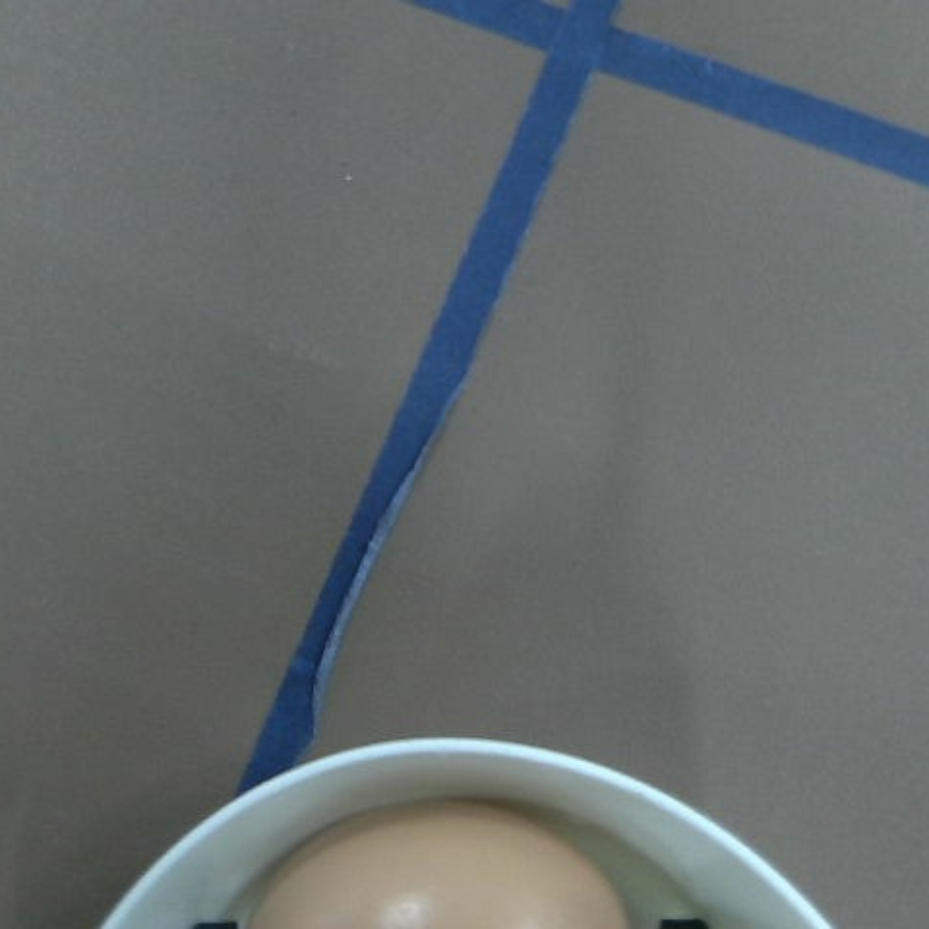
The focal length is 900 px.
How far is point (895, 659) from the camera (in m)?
0.17
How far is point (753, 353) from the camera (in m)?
0.18
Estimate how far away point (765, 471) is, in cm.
17.4
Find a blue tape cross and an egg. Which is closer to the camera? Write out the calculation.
Blue tape cross: at (579, 39), depth ≈ 18.6 cm
Egg: at (442, 862), depth ≈ 13.9 cm
Depths: 13.9 < 18.6
Closer to the camera: egg
